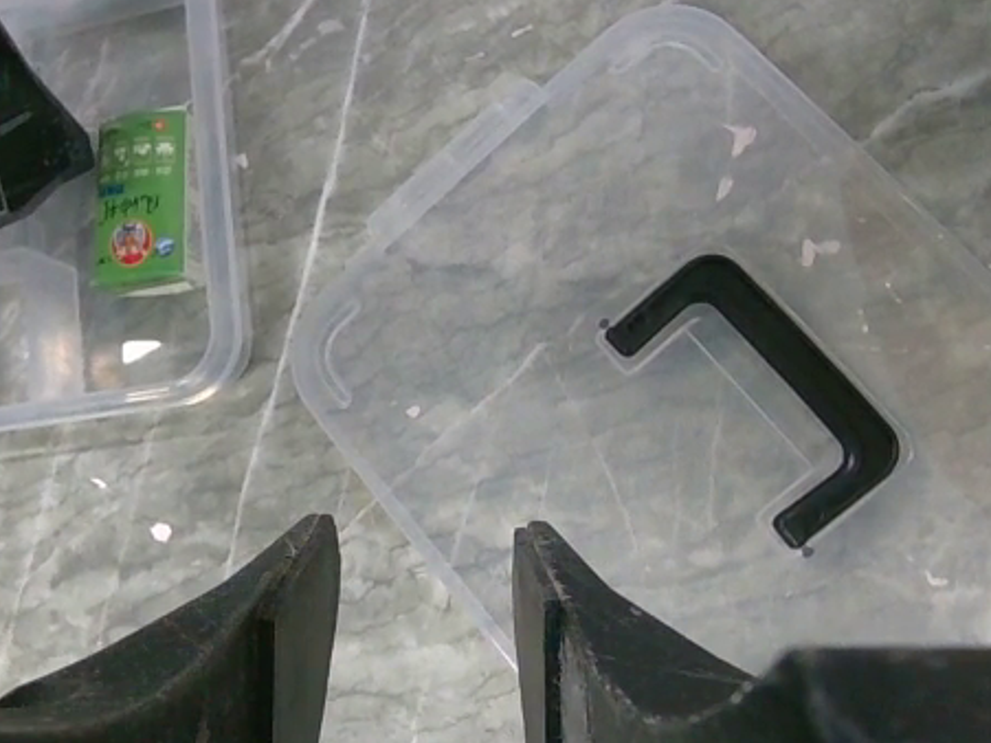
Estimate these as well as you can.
Prompt: In this image, is the green packet narrower than 2 centimetres? (Y/N)
Response: N

Prompt: Between the green packet at <146, 258> and the black handle at <713, 280>, how far is it, in cm?
Response: 17.7 centimetres

Prompt: What would the green packet measure tip to tip, in cm?
Response: 6.0 centimetres

Prompt: At what distance from the camera does the green packet appear, in cm?
Response: 27.9 centimetres

